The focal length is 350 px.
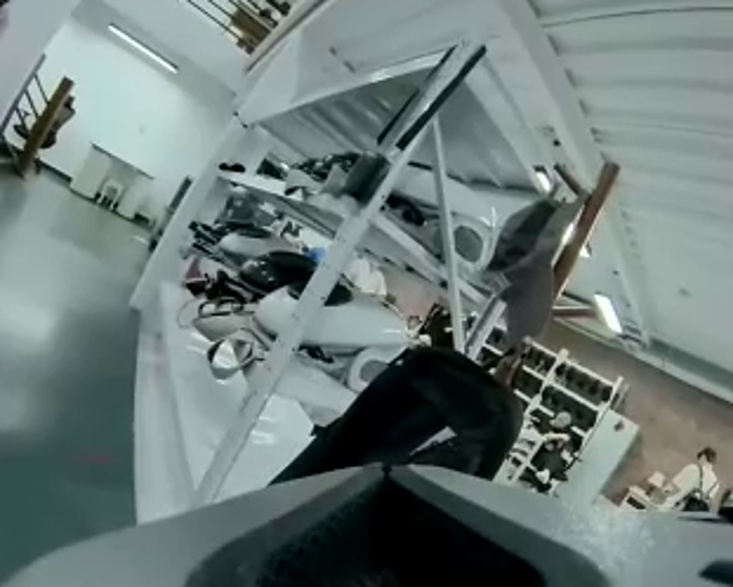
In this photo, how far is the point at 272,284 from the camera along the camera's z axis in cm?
115.2

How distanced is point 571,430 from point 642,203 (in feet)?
10.815

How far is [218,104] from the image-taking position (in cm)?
432.8

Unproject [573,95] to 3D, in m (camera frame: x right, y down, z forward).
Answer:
(1.211, -1.170, 1.754)

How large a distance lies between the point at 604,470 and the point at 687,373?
65.29 inches

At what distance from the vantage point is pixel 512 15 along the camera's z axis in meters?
1.364

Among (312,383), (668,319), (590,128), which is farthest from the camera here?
(668,319)

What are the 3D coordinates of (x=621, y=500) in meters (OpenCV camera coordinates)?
(3.268, 2.700, 3.617)

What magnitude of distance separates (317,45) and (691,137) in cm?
292.3

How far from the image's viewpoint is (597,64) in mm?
1485

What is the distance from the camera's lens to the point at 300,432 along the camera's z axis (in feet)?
4.359

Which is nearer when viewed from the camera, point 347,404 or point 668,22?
point 347,404

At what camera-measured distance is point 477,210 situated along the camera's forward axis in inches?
36.00

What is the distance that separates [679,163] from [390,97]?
1.942 m

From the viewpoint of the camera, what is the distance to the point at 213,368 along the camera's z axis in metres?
0.787

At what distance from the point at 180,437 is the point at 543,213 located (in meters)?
1.094

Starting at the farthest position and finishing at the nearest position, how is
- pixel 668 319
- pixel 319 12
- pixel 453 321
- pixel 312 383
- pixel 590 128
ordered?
pixel 668 319 → pixel 319 12 → pixel 590 128 → pixel 453 321 → pixel 312 383

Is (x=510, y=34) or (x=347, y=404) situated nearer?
(x=347, y=404)

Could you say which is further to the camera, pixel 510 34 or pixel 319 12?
pixel 319 12

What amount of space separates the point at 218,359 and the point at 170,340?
0.777m

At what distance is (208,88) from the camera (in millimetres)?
4200

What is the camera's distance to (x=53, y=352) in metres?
1.411

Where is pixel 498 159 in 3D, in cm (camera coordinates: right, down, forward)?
(42.0, -43.2, 105.9)
